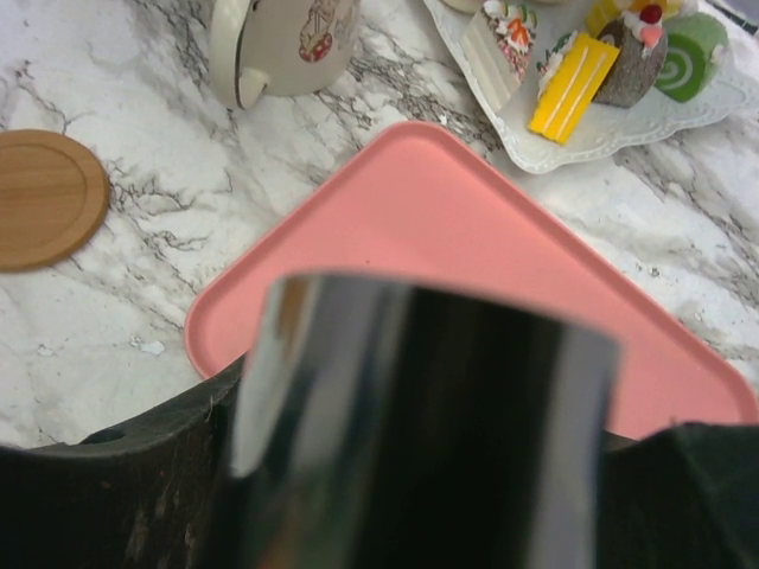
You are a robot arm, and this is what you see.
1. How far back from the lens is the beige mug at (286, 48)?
28.0 cm
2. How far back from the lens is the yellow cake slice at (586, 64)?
32.2 cm
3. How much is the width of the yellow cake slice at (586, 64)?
3.3 cm
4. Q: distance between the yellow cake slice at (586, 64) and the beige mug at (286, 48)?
20.5 cm
